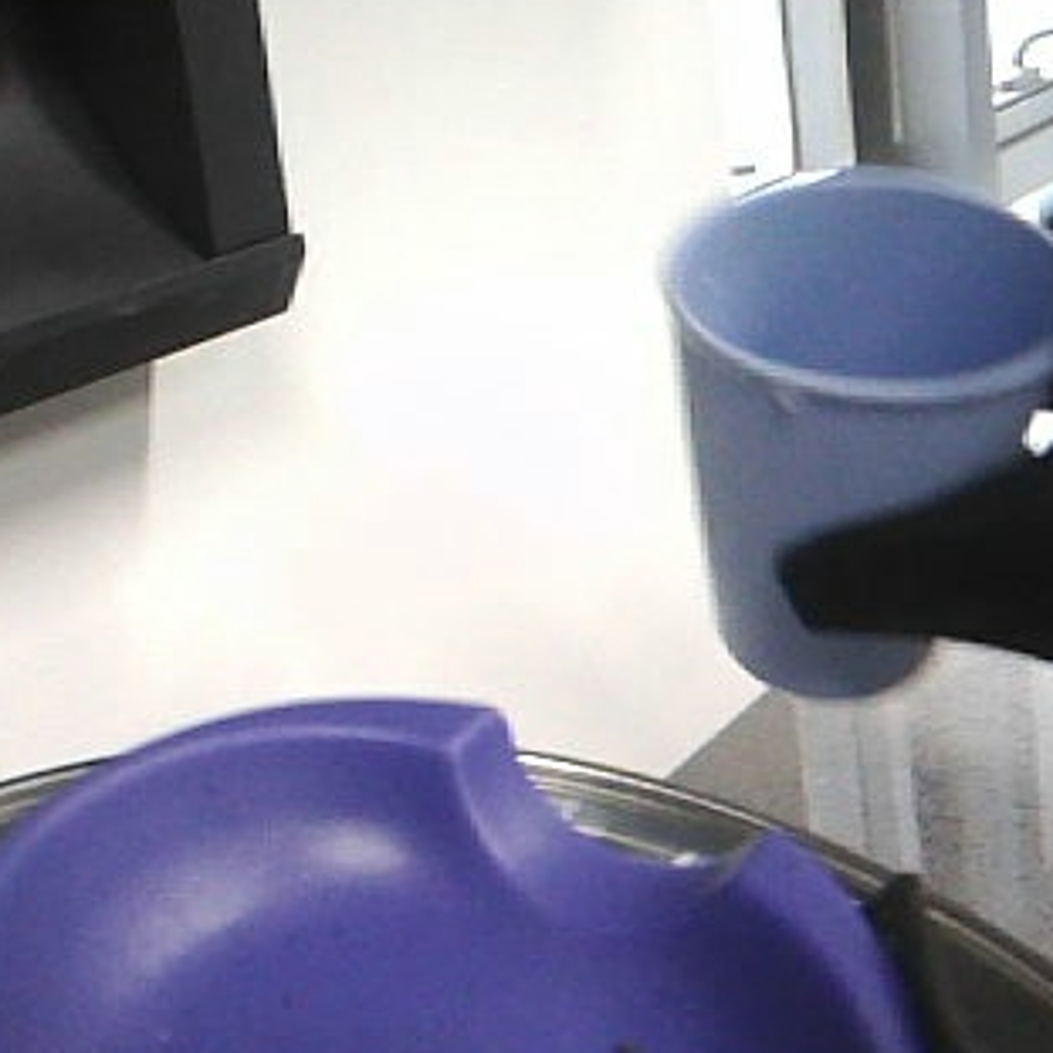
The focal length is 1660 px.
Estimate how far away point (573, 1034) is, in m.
0.10
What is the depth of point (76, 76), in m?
0.48
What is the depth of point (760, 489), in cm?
36.8
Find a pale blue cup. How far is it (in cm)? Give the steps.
Location: (878, 323)
Opposite edges: (717, 612), (932, 178)
Apparent span = sqrt((932 - 717)^2 + (612 - 178)^2) = 484 px
Actual span ≈ 11.1 cm
Distance = focal length * actual span / apparent span = 1660 * 11.1 / 484 = 38.1 cm
